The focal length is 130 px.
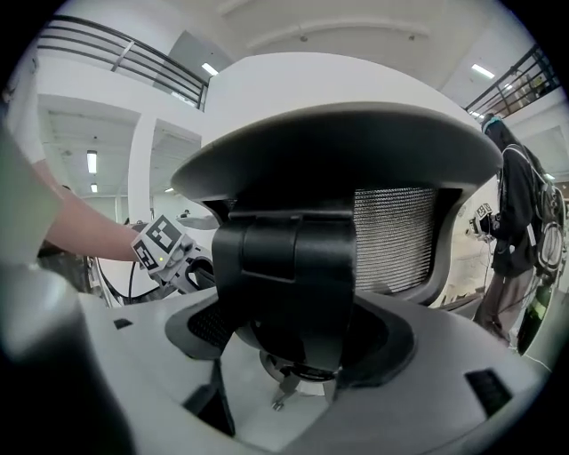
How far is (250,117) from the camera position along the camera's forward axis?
132.7 cm

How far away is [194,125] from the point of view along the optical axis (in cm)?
153.0

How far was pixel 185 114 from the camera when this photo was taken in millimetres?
1345

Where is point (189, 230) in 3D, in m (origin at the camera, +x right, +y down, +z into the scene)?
(-0.817, 0.058, 1.008)

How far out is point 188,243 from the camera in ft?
0.70

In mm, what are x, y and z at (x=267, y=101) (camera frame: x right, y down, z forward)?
(-211, -1407, 1227)

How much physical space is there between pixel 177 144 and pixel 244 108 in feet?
5.17

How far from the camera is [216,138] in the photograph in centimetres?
156.2

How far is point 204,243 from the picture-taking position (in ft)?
3.52

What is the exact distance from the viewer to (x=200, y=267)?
0.26 metres

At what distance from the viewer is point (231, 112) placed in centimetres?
142.4

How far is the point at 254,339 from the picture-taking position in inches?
3.16

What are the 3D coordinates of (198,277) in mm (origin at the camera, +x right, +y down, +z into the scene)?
(-192, 120, 257)
